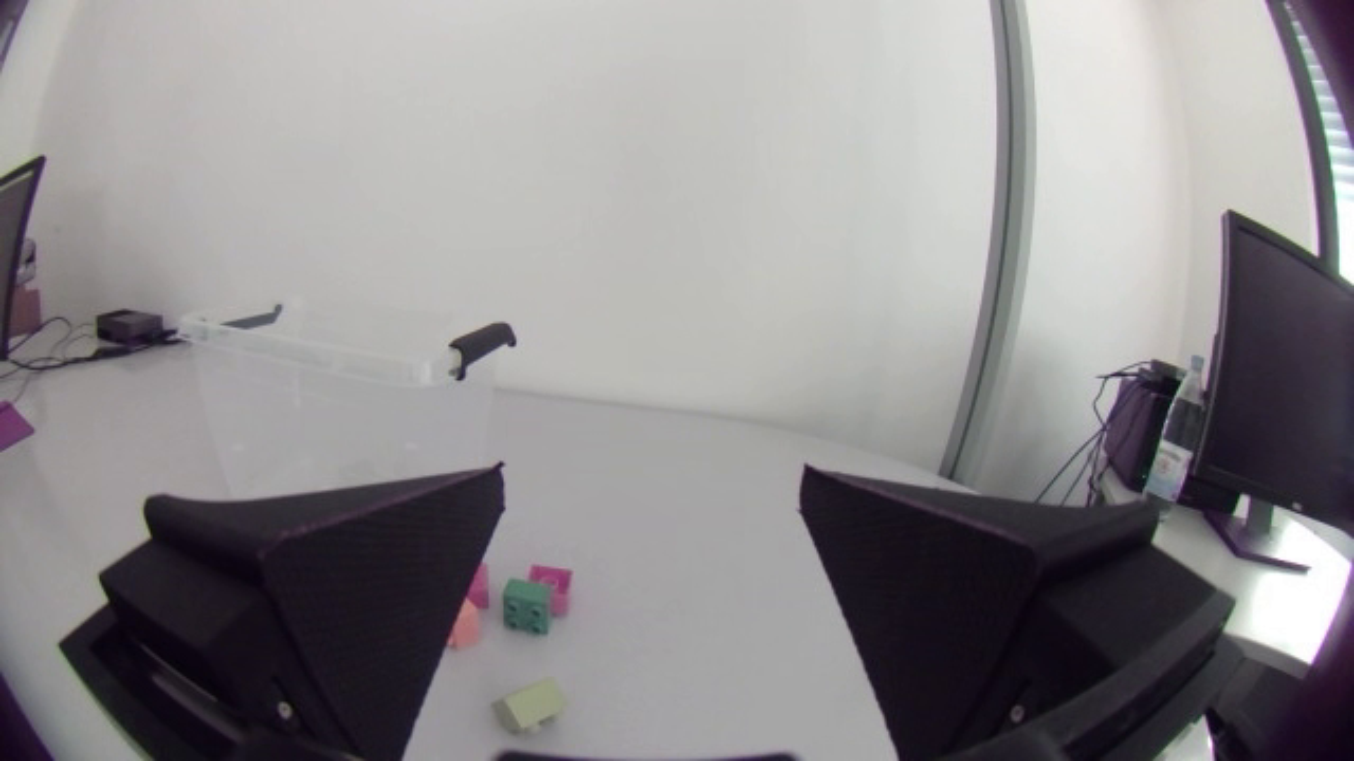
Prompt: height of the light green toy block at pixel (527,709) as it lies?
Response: In this pose, the height of the light green toy block at pixel (527,709) is 35 millimetres.

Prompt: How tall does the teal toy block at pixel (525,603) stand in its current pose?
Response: The teal toy block at pixel (525,603) stands 31 millimetres high.

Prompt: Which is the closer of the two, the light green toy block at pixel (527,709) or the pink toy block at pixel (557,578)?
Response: Between the light green toy block at pixel (527,709) and the pink toy block at pixel (557,578), the one more in the foreground is the light green toy block.

